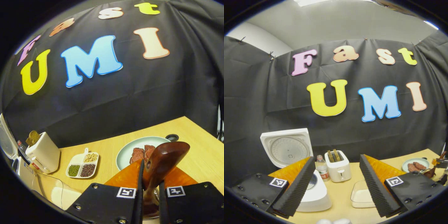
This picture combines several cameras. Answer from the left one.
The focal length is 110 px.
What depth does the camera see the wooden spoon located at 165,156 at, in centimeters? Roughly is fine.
6 centimeters.
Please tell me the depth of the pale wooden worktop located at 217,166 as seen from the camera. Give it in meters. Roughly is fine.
0.13 meters.
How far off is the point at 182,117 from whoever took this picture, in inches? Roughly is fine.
18 inches.
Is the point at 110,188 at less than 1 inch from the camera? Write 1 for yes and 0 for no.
0
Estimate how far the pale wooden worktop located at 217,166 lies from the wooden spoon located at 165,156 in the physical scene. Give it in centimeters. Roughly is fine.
27 centimeters.
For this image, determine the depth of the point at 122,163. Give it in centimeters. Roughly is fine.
31 centimeters.
